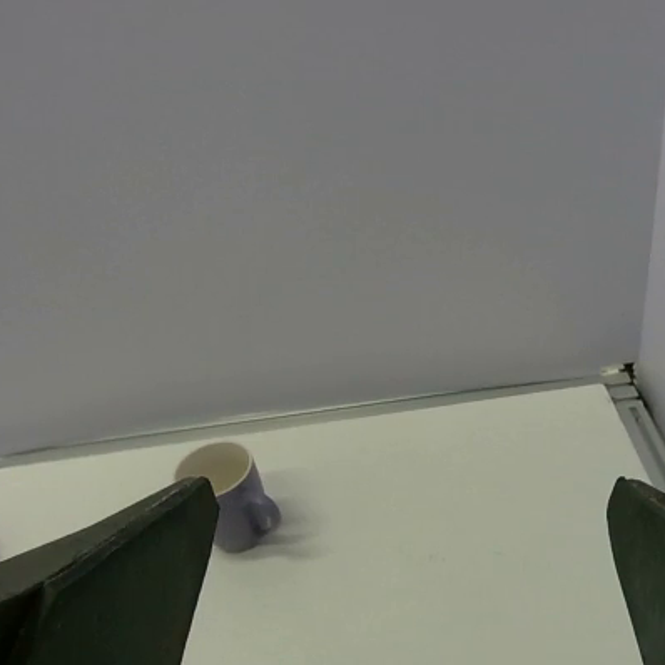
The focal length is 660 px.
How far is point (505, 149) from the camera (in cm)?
68.0
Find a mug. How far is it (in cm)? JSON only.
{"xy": [248, 518], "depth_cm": 66.5}
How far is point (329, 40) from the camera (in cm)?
60.2
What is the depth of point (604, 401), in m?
0.813
